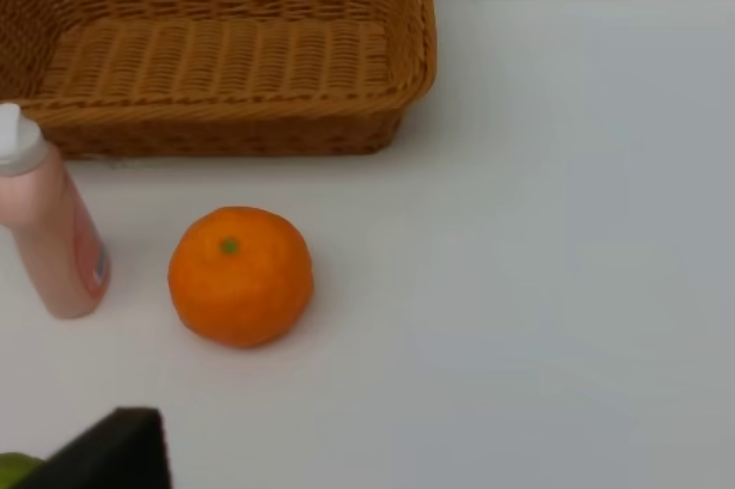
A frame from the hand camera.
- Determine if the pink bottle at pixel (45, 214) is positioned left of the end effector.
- Yes.
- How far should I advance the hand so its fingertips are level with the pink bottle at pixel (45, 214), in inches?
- 11.0 inches.
